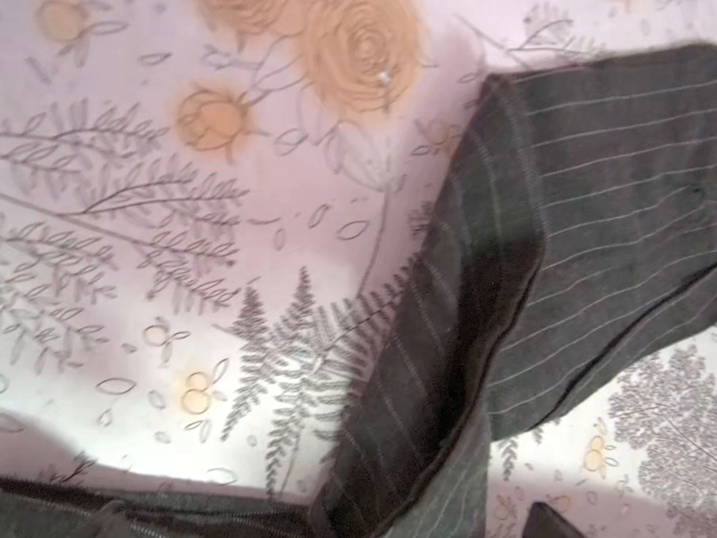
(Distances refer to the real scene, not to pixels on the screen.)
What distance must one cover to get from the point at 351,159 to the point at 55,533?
0.462ft

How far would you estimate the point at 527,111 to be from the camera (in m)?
0.159

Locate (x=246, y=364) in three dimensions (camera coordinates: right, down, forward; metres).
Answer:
(-0.038, 0.030, 0.130)

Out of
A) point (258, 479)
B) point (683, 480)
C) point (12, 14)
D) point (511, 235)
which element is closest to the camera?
point (12, 14)

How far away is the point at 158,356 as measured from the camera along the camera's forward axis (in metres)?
0.120

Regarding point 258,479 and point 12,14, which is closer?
point 12,14

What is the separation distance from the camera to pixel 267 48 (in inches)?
5.02

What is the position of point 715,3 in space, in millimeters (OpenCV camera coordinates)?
(156, -108, 196)

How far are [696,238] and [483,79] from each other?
0.413 feet

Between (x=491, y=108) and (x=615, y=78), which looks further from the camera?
(x=615, y=78)

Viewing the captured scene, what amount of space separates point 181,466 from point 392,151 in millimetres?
123

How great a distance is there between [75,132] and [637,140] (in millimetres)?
209

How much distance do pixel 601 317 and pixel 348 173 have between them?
0.125 meters

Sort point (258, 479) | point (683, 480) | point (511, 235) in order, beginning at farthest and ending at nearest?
point (683, 480)
point (511, 235)
point (258, 479)

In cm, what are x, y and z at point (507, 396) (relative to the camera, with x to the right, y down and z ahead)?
(6.0, 4.9, 16.5)

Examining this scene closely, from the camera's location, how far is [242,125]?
12.6 cm

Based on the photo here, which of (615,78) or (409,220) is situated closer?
(409,220)

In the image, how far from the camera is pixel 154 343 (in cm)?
12.0

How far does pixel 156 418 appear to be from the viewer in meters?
0.121

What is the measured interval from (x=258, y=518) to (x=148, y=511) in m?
0.036

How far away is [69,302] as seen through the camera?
11.1cm

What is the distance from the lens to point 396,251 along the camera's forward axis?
0.148 meters

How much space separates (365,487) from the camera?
0.453 ft
